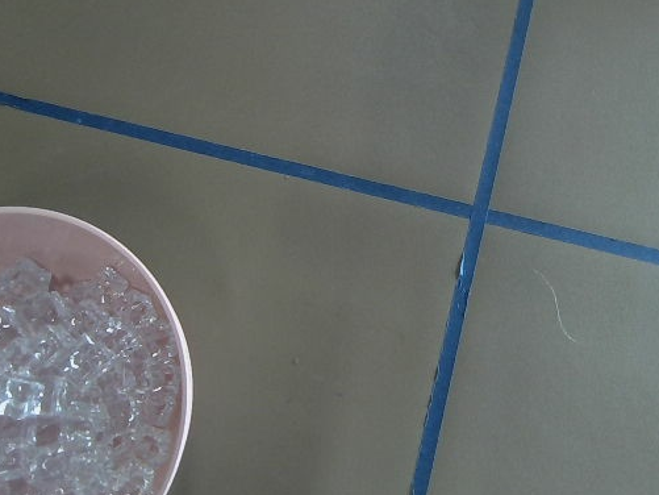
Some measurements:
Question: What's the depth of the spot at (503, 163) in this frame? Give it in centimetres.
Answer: 42.0 centimetres.

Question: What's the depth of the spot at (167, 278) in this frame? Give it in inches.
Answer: 16.3 inches.

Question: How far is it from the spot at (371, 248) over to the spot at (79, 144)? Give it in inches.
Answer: 8.7 inches.

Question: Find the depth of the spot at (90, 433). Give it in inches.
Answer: 14.1 inches.

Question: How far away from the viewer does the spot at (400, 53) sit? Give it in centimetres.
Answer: 43.5 centimetres.

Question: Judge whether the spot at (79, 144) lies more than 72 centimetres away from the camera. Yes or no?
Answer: No.

